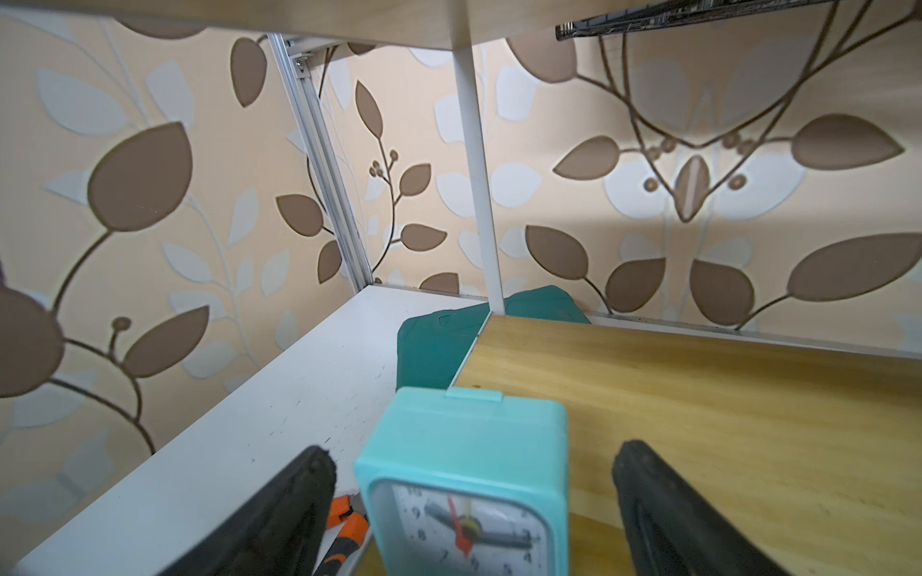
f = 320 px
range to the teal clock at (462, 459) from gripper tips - 0.8 cm
